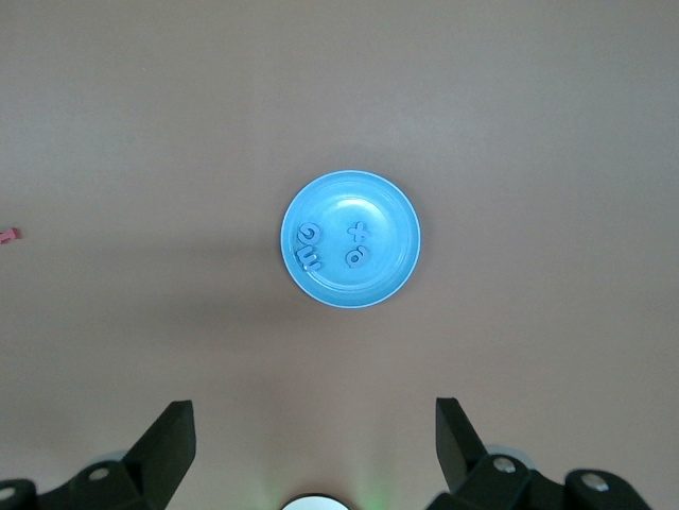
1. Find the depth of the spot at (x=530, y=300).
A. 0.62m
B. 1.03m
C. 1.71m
A. 0.62m
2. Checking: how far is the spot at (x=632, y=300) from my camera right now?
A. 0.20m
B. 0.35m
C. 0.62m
C. 0.62m
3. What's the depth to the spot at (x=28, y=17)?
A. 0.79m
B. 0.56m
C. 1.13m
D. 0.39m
B. 0.56m
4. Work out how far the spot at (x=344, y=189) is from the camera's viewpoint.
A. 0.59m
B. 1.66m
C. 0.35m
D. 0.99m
A. 0.59m
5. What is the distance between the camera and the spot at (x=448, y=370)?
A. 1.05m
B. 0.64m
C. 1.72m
B. 0.64m
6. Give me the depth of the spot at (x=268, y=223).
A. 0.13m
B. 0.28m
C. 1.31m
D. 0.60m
D. 0.60m
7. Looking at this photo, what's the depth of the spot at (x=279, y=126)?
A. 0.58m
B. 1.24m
A. 0.58m
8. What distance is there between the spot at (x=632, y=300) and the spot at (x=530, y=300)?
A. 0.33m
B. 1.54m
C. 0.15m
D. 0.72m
C. 0.15m
